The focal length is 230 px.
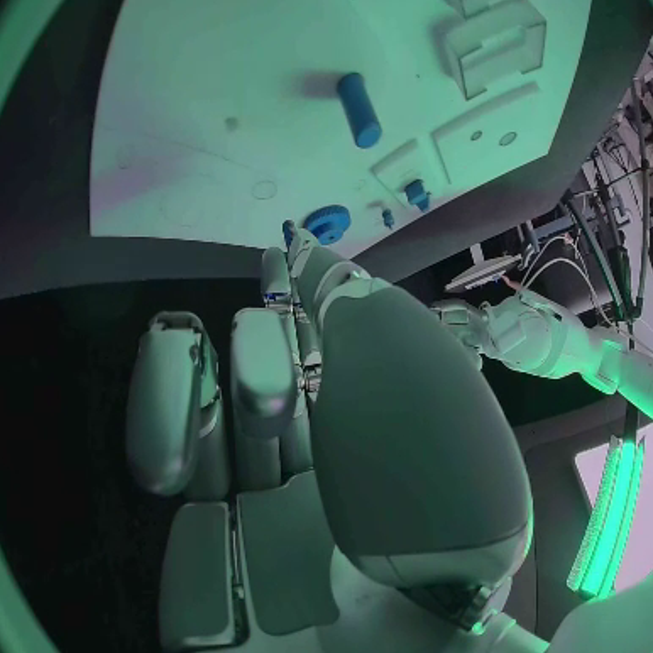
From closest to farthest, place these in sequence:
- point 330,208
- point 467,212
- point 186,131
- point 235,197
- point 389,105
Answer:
point 186,131 < point 389,105 < point 235,197 < point 330,208 < point 467,212

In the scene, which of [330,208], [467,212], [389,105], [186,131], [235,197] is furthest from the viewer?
[467,212]

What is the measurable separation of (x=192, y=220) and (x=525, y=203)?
0.61 meters

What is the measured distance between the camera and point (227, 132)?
0.13 meters

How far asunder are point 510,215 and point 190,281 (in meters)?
0.66

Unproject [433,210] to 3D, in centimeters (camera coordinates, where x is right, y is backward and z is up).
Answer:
(17.1, -32.5, 15.3)

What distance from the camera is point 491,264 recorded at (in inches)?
51.41

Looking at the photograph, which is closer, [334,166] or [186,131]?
[186,131]

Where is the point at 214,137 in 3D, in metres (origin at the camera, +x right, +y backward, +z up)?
(-0.078, -0.126, 0.101)

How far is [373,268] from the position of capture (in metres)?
0.53

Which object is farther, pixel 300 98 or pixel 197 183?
pixel 197 183

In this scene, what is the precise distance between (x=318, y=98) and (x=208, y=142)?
3.05 inches

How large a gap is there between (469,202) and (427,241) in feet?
0.48

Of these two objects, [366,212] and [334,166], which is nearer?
[334,166]

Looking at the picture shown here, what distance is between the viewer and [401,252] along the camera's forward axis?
494mm

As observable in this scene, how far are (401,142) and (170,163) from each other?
0.626 feet

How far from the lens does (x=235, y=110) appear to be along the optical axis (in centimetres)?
11.4

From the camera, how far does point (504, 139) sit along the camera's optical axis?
0.17 metres

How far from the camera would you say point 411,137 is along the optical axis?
0.561 feet

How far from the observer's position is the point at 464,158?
19.6 centimetres

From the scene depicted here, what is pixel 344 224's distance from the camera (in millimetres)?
271

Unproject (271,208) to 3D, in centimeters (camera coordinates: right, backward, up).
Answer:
(-5.8, -22.3, 9.7)

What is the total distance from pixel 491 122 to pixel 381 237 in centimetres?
24.0
